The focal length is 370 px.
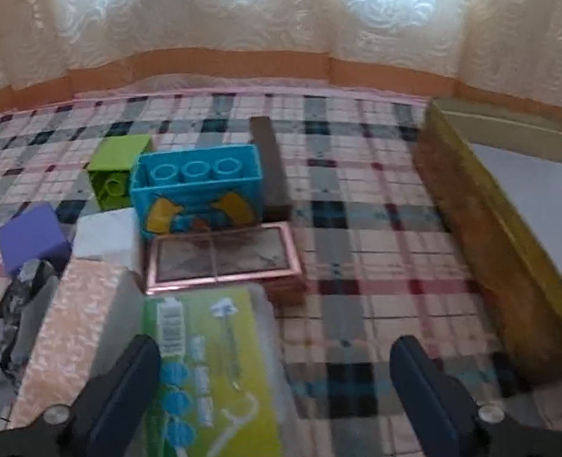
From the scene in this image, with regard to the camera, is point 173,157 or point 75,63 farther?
point 75,63

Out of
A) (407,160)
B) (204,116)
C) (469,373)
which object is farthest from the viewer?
(204,116)

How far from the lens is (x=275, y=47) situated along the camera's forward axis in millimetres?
327

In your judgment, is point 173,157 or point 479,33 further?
point 479,33

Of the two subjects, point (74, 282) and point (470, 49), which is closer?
point (74, 282)

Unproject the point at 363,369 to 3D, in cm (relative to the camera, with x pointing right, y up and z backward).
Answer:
(3.6, -6.0, -14.4)

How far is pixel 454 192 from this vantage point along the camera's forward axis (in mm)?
204

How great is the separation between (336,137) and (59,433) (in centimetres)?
26.9

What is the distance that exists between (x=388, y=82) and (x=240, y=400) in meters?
0.347

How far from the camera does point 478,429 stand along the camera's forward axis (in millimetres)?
65

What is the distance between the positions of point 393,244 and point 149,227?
13.3 cm

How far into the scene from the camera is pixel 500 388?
0.443ft

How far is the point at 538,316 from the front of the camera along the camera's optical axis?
128mm

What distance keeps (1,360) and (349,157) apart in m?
0.247

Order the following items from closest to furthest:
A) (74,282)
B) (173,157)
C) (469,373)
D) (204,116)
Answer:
(74,282)
(469,373)
(173,157)
(204,116)

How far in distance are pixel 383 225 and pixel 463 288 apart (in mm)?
61

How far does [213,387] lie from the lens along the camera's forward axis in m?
0.111

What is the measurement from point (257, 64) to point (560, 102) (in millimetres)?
385

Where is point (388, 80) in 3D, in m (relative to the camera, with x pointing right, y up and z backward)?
(0.113, 0.158, -0.351)

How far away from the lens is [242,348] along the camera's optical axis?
0.401 feet

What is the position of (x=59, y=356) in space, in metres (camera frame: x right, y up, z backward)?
(-0.073, -0.041, -0.098)

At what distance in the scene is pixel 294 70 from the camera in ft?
1.132

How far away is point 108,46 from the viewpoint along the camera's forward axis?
1.015 feet
